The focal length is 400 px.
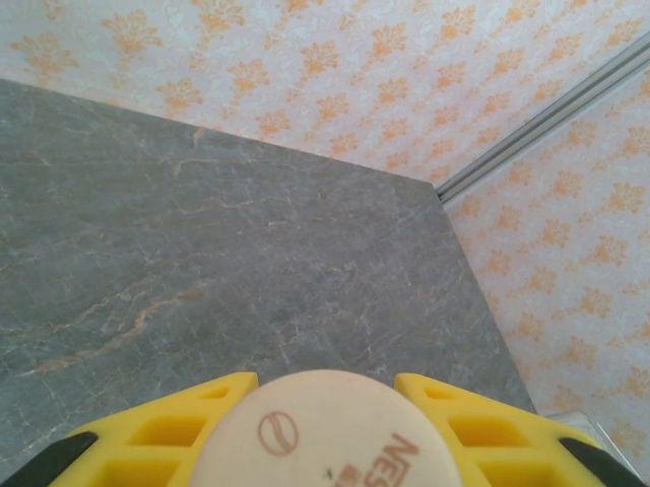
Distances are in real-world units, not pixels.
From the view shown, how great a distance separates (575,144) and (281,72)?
562mm

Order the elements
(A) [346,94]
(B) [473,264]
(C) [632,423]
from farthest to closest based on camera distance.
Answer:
(B) [473,264]
(C) [632,423]
(A) [346,94]

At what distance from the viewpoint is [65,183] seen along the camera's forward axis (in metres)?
0.40

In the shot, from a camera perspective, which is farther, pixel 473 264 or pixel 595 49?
pixel 473 264

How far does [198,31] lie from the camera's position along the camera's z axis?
17.49 inches

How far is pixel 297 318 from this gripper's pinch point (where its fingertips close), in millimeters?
406

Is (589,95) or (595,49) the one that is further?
(589,95)

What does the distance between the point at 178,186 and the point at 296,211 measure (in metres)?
0.17

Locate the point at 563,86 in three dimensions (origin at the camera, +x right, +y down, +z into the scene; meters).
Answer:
(0.434, -0.282, 0.707)

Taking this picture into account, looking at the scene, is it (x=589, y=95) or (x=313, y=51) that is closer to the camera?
(x=313, y=51)

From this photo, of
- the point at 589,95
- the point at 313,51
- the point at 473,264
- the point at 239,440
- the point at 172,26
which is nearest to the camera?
the point at 239,440

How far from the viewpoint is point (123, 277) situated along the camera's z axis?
393 mm

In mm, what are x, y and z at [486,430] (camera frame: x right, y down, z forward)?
(30, 34, 72)

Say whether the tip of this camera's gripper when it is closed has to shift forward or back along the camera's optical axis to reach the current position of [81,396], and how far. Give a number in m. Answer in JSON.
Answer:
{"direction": "forward", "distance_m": 0.232}

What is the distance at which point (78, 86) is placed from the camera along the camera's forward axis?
460 millimetres

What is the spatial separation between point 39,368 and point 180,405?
0.32 metres

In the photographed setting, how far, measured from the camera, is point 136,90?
487 millimetres

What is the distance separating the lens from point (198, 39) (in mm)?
451

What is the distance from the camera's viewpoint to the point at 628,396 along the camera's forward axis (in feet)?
2.10

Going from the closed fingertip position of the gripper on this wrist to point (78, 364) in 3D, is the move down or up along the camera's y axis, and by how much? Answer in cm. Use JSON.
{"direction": "down", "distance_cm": 6.7}

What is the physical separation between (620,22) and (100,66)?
735mm

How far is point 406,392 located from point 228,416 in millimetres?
38

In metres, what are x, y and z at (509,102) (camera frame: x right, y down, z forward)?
(0.339, -0.254, 0.710)

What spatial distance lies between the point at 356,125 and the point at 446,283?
32.8 cm

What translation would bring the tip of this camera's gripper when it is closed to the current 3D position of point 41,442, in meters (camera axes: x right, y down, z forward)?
(-0.210, 0.114, 0.203)

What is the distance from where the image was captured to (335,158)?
72.0cm

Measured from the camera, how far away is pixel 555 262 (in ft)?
2.44
